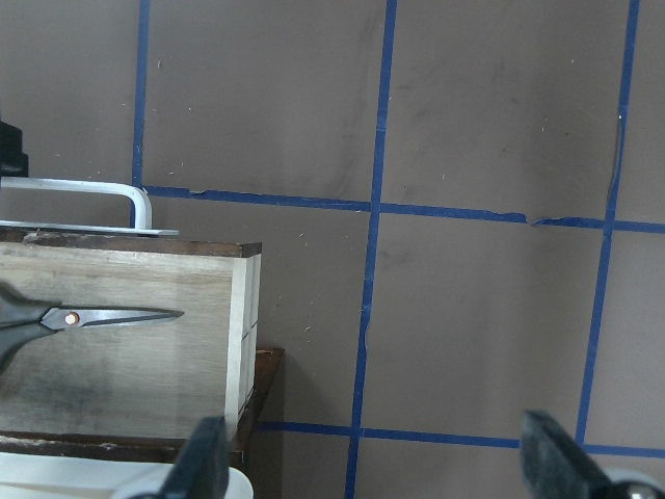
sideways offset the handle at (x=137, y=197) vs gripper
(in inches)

6.7 in left

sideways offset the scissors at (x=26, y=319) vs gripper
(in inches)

9.1 in left

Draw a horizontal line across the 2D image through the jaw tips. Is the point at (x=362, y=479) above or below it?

below

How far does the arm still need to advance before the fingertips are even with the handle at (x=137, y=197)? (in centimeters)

23.2 cm

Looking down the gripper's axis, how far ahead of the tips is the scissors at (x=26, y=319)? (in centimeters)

17.6 cm

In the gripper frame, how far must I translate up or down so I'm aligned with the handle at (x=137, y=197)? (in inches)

3.0 in up

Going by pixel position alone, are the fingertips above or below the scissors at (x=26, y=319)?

below

